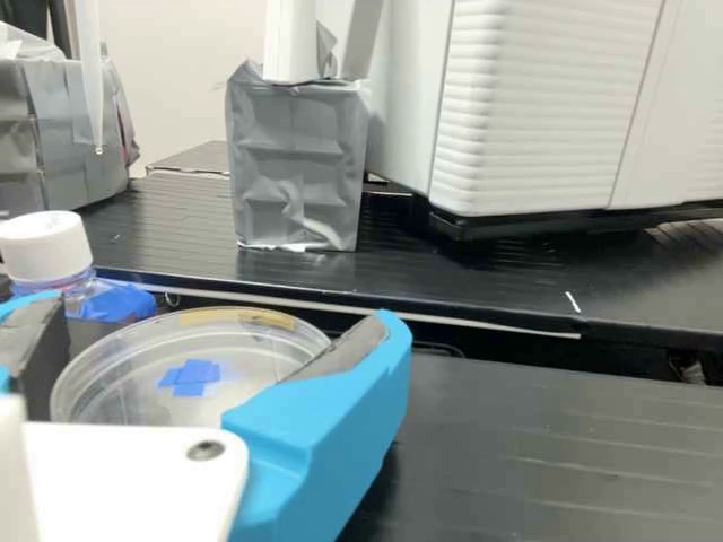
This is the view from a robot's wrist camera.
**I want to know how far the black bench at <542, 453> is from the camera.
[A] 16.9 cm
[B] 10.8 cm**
[A]

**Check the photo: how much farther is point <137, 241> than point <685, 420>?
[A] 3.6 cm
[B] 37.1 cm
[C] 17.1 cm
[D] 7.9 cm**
[C]

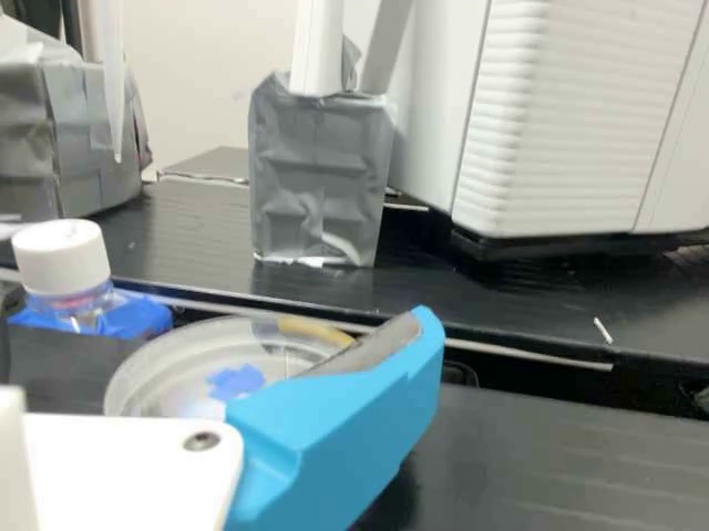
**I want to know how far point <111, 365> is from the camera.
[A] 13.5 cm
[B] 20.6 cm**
[B]

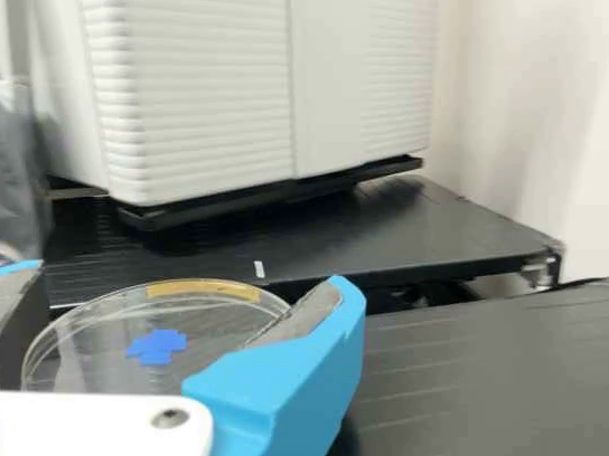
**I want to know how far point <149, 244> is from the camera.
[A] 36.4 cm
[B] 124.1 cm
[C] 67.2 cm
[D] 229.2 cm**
[A]

